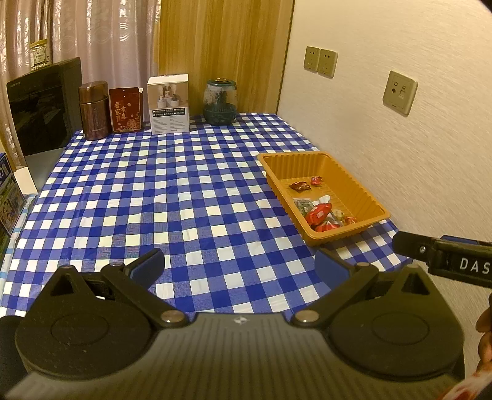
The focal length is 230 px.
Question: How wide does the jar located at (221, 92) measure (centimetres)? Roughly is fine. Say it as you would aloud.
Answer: Twelve centimetres.

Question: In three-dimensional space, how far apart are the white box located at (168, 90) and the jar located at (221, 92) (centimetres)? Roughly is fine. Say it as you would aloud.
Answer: Nineteen centimetres.

